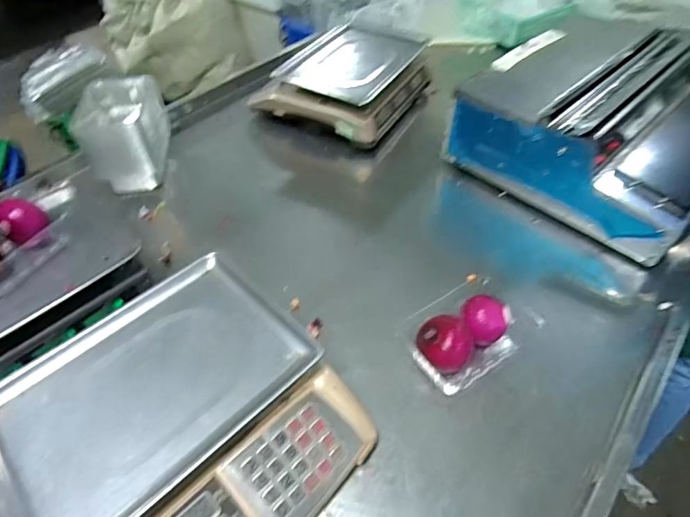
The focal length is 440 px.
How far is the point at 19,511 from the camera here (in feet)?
1.393

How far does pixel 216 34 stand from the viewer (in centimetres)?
187.5

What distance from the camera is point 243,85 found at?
1106 mm

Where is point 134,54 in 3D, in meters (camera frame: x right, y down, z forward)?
(-0.879, -0.853, 1.844)

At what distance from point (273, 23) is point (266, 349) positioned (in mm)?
1943

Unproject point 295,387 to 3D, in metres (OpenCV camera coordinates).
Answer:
(-0.059, 0.156, 0.535)

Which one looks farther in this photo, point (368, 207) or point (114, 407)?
point (368, 207)

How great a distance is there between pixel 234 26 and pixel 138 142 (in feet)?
4.462

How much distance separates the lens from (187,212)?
0.925m

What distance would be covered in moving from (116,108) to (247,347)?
0.631 meters

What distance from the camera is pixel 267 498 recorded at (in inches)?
18.93

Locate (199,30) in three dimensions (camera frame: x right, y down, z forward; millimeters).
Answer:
(-598, -935, 1811)

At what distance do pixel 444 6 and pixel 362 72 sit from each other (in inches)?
19.61

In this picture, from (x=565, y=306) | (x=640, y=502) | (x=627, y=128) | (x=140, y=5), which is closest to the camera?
(x=565, y=306)

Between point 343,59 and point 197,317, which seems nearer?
point 197,317

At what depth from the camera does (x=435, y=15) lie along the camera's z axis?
4.148 feet

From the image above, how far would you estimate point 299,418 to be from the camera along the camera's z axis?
518 millimetres

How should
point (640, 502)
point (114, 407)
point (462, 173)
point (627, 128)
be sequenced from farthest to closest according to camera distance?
point (640, 502), point (462, 173), point (627, 128), point (114, 407)

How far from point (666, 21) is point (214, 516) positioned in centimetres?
165.0

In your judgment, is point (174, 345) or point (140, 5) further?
point (140, 5)

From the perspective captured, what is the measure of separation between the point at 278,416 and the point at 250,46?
1.944 metres

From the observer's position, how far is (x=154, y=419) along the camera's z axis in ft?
1.610

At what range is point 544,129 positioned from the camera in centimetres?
71.2
